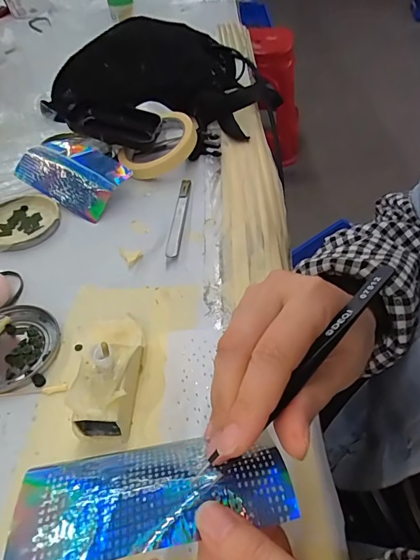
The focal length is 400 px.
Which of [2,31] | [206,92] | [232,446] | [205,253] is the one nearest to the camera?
[232,446]

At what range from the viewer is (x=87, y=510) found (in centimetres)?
17.2

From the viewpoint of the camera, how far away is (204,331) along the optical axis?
1.074 feet

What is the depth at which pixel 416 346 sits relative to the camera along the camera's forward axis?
0.26 meters

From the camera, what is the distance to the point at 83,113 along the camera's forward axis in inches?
19.88

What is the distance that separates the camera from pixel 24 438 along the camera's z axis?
0.28m

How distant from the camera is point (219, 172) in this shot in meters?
0.48

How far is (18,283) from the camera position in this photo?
37.0 centimetres

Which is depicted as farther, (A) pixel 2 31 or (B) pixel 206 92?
(A) pixel 2 31

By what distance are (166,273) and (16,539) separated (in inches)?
9.58

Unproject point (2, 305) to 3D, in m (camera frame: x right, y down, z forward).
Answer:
(-0.178, 0.023, 0.347)

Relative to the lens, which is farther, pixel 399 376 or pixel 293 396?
pixel 399 376

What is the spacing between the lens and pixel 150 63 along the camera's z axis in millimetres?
633

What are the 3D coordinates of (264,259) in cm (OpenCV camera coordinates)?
(5.2, -1.9, 38.4)

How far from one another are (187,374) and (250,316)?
12.9 cm

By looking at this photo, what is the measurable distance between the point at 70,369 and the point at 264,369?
0.636 feet

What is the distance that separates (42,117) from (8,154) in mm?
92

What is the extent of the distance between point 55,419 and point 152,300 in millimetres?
123

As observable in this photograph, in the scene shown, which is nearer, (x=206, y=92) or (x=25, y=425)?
(x=25, y=425)

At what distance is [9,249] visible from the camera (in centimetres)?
40.8

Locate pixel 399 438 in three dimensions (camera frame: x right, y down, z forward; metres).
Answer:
(0.135, 0.113, 0.280)

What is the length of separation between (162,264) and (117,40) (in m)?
0.40

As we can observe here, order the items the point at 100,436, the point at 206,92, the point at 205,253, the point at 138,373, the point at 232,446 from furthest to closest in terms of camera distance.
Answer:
1. the point at 206,92
2. the point at 205,253
3. the point at 138,373
4. the point at 100,436
5. the point at 232,446
